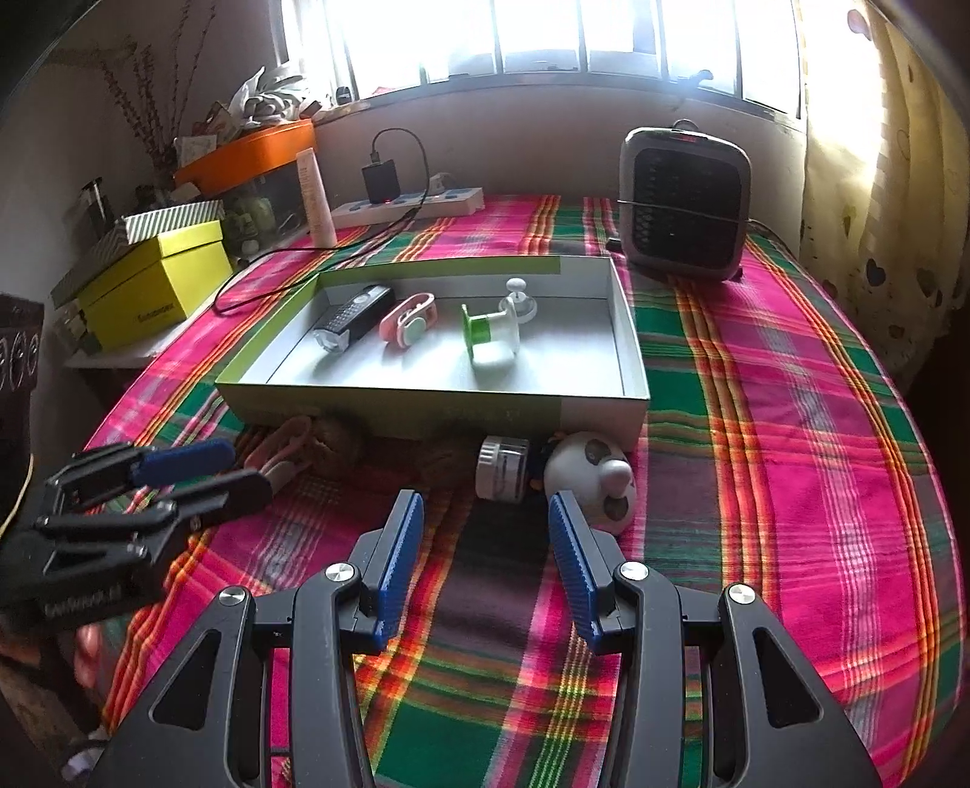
If a vertical line swept across the image from left to right, which would it hit last: the grey heater or the pink clip?
(a) the grey heater (b) the pink clip
(a) the grey heater
Is it accurate to tell a viewer of this photo that the charger sits on the left side of the grey heater?
(a) no (b) yes
(b) yes
Suppose a tracker confused the two and placed the green spool at the brown walnut-like ball's location. In the image, is its error toward the left or right?
(a) right (b) left
(b) left
Which way, rightward or leftward in the camera's view, must the white round toy be slid to knock into the pink clip?
(a) leftward (b) rightward
(a) leftward
Rotating the picture 90 degrees counterclockwise, which would sit farther right, the brown walnut-like ball or the grey heater?
(a) the brown walnut-like ball (b) the grey heater
(a) the brown walnut-like ball
As a diptych made by cutting this image in two, which panel omits the brown walnut-like ball, left or right?
(a) left (b) right
(b) right
